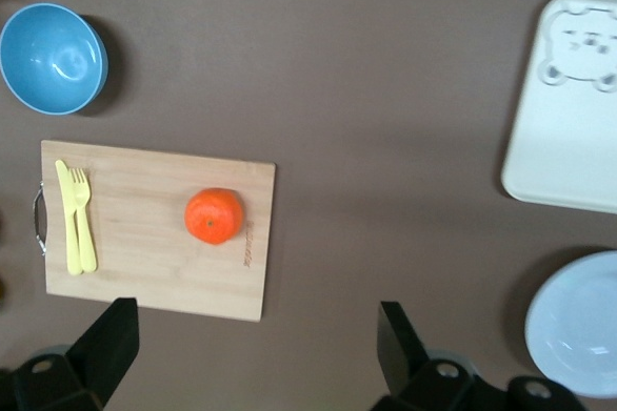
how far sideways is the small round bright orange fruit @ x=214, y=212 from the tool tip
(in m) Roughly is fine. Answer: left: 0.08
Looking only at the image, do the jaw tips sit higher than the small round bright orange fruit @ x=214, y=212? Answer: no
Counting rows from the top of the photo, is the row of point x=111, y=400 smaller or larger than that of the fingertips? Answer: larger
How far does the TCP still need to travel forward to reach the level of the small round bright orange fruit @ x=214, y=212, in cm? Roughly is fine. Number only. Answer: 35
